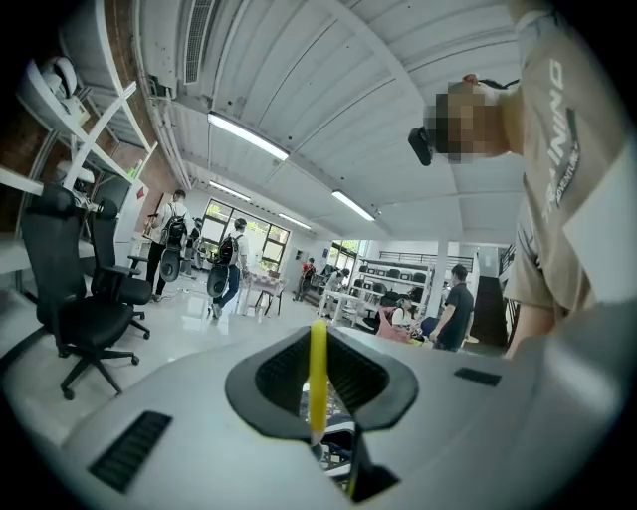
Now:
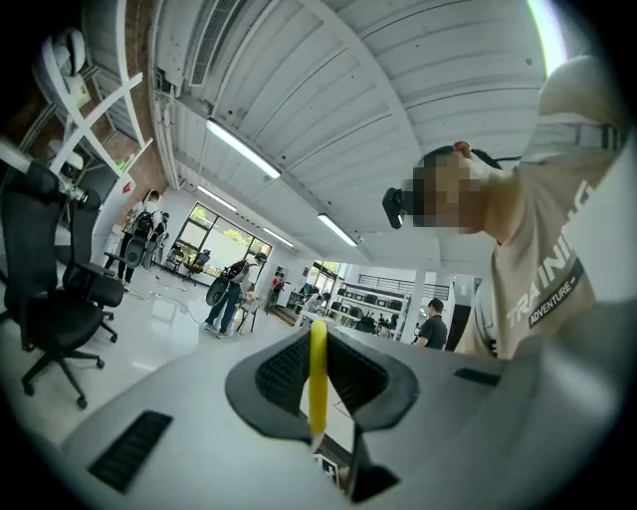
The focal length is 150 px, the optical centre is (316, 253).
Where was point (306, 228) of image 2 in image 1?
[321, 208]
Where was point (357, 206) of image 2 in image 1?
[372, 178]
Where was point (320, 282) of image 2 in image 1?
[341, 262]
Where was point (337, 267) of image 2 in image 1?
[357, 245]
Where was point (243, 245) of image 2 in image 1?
[261, 234]
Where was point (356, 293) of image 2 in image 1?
[378, 268]
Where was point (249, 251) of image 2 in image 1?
[267, 239]
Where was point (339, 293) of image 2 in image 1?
[361, 270]
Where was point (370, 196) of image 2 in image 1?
[384, 165]
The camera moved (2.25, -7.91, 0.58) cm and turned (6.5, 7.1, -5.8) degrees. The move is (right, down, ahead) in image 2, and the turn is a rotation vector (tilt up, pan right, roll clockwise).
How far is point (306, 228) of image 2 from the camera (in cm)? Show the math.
In image 1: (321, 208)
Lens distortion: small
Without the rotation = (321, 208) rotated by (-6.5, -7.1, 5.8) degrees = (306, 226)
Parallax in y = 226 − 228 = -2 px, too small to triangulate
Depth ≈ 418.6 cm
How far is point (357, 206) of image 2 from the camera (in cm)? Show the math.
In image 1: (372, 178)
Lens distortion: too large to triangulate
Depth ≈ 260.5 cm
